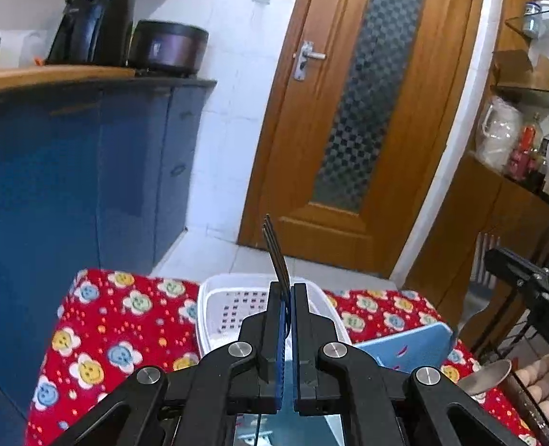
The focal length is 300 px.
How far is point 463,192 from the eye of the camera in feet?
3.569

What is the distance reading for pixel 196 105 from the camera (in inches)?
46.10

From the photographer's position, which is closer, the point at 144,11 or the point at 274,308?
the point at 274,308

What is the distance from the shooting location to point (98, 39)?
23.57 inches

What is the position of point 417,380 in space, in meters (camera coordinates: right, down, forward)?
(0.036, 0.041, 0.062)

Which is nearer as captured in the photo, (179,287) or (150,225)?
(179,287)

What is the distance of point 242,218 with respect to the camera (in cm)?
150.1

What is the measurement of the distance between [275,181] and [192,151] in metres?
0.423

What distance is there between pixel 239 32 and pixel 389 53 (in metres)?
0.684

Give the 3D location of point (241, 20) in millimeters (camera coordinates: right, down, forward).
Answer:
(-159, -904, 1099)

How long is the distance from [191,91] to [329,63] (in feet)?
1.961

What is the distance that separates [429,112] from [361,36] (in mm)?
477

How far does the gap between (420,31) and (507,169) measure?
0.734m

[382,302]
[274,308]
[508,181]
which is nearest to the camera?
[274,308]

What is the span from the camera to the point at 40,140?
388 mm

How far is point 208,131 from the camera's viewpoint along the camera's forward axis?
4.398 ft

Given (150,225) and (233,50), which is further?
(233,50)

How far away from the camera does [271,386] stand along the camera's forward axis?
0.236 feet

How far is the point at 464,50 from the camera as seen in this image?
1024 mm

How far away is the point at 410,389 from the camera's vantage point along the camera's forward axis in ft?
0.207

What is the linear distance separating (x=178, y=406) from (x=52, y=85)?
0.541 meters

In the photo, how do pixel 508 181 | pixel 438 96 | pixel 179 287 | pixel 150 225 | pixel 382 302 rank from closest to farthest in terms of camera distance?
pixel 179 287 < pixel 382 302 < pixel 508 181 < pixel 150 225 < pixel 438 96

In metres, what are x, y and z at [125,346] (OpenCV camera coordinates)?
(-0.167, 0.138, 0.278)
